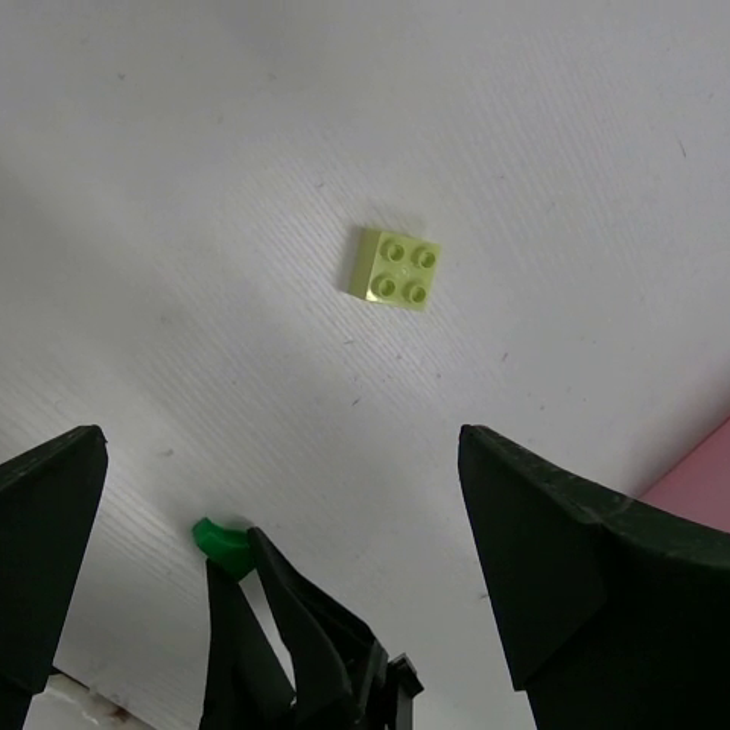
Along the gripper's forward direction, how far do the fingertips have left to the green brick located at (396, 265) in cm? Use a full sentence. Counting only the direction the gripper points, the green brick located at (396, 265) is ahead of the jaw tips by 12.3 cm.
Would you say the green brick located at (396, 265) is left or right of the gripper? Use a full sentence. Relative to my fingers, the green brick located at (396, 265) is on my right.
